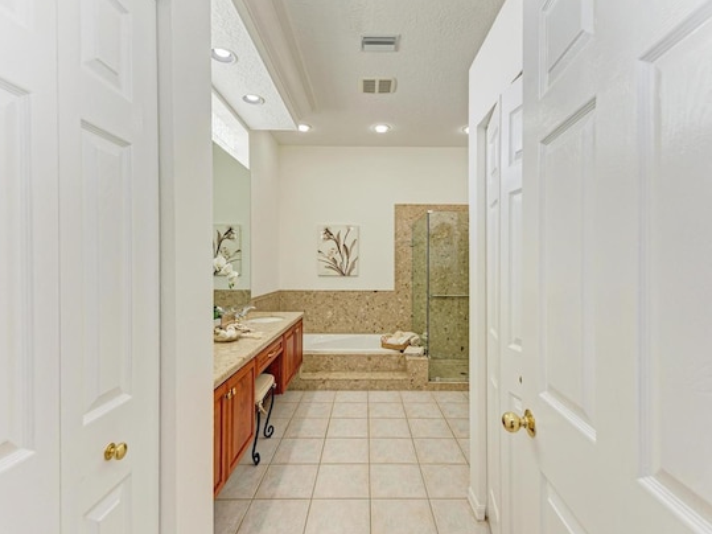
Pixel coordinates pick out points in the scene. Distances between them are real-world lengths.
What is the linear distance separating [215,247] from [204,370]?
1.73 metres

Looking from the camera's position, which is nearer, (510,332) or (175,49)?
(175,49)

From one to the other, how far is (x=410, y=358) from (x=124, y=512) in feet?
10.3

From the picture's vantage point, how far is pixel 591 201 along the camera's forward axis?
644 millimetres

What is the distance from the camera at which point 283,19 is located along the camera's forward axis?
82.5 inches

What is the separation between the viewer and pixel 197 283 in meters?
1.17

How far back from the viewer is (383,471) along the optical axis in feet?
7.35

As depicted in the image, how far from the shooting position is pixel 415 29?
2.16 m

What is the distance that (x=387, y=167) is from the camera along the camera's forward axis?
4454mm

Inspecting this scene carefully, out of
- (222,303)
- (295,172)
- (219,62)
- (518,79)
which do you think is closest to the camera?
(518,79)

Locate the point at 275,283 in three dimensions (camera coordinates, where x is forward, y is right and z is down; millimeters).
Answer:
(4298, -987, 208)

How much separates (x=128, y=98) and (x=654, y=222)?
115cm

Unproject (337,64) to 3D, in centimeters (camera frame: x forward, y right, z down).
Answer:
(257, -13, -150)

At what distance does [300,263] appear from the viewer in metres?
4.46

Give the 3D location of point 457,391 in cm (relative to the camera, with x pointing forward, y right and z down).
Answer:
(364, 109, 133)

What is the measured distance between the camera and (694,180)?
1.40ft

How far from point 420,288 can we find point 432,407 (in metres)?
1.53

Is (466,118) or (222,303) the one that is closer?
(222,303)

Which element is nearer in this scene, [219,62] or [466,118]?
[219,62]

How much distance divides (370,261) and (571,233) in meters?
3.76

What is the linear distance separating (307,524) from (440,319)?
105 inches

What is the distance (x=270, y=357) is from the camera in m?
2.40

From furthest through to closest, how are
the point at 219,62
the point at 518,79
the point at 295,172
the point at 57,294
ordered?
the point at 295,172, the point at 219,62, the point at 518,79, the point at 57,294
